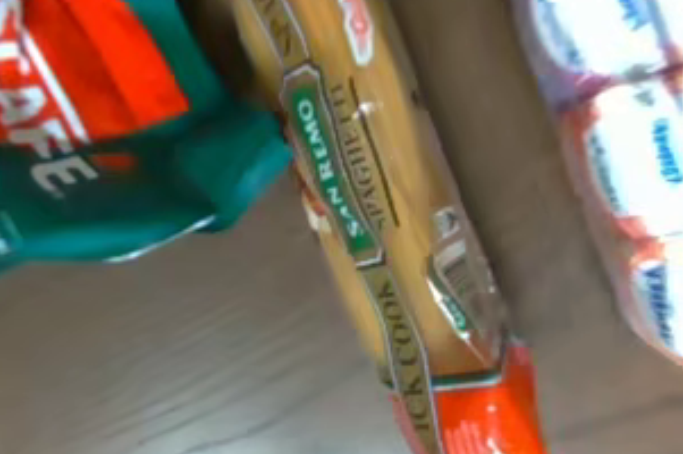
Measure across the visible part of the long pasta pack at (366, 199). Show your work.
Real span ≈ 5.8 cm
Endpoints: (312, 220), (447, 168)
Span in pixels = sqrt((447 - 312)^2 + (220 - 168)^2) = 145 px
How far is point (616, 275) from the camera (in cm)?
29.5
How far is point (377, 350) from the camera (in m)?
0.30
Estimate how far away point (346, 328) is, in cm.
33.7
